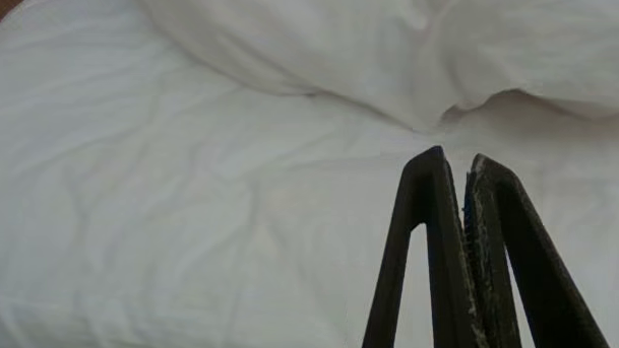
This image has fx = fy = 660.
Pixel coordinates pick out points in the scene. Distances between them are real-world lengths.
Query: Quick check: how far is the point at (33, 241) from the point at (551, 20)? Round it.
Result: Roughly 0.38 m.
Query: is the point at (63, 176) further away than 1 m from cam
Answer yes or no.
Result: No.
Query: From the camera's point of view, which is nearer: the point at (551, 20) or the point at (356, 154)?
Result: The point at (551, 20).
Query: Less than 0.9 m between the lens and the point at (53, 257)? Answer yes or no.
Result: Yes.
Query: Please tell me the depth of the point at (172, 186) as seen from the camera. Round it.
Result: Roughly 0.51 m.
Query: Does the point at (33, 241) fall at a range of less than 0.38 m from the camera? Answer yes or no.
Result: No.
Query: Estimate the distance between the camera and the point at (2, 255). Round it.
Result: Roughly 0.49 m.
